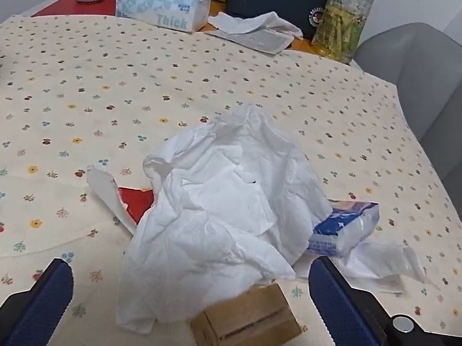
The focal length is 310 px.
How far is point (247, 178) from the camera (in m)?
0.170
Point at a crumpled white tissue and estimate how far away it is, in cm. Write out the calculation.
Location: (220, 211)
Edge pixels: (129, 244), (315, 174)
Span in the image = sqrt((315 - 129)^2 + (244 - 174)^2) = 199 px
True span ≈ 9.9 cm
Distance from the camera = focal length * true span / span in the image = 310 * 9.9 / 199 = 15.4 cm
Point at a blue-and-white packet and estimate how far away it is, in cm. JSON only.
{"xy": [344, 226], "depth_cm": 14.8}
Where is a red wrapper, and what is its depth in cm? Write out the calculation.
Location: (136, 201)
Edge pixels: (133, 221), (136, 188)
Span in the image = sqrt((136 - 133)^2 + (221 - 188)^2) = 33 px
True span ≈ 1.8 cm
Distance from the camera = focal length * true span / span in the image = 310 * 1.8 / 33 = 16.9 cm
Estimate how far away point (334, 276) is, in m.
0.095
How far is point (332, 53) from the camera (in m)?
0.507
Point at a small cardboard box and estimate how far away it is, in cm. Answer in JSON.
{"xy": [245, 330], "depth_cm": 13.1}
